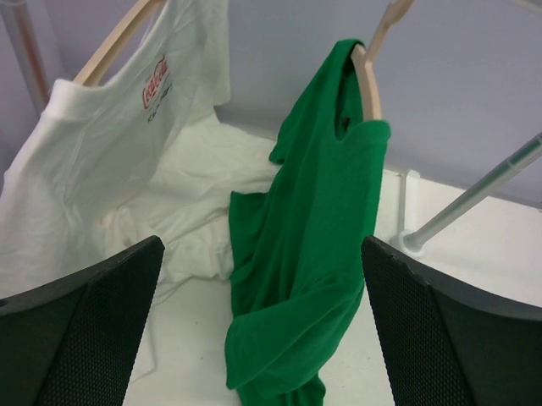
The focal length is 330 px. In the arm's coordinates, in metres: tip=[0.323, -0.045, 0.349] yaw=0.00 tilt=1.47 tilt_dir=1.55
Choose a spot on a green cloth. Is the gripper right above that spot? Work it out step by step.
Green cloth: at (294, 325)
Where the gripper would land: (195, 376)
Gap right in the picture ≈ 0.045 m
Gap up in the picture ≈ -0.003 m
Picture right, in the arm's axes = (cos(yaw), sin(yaw)) = (cos(0.00), sin(0.00)) = (1.000, 0.000)
Picture up, in the arm's axes = (-sin(yaw), cos(yaw)) = (0.000, 1.000)
Move = gap right × picture right + gap up × picture up = 0.045 × (1.000, 0.000) + (-0.003) × (0.000, 1.000) = (0.045, -0.003) m
Target = tip + move = (0.323, -0.045) + (0.045, -0.003) = (0.368, -0.048) m
Distance to move = √(0.045² + (-0.003)²) = 0.045 m
Lined up (within 0.02 m)? 0.045 ≥ 0.02, so no
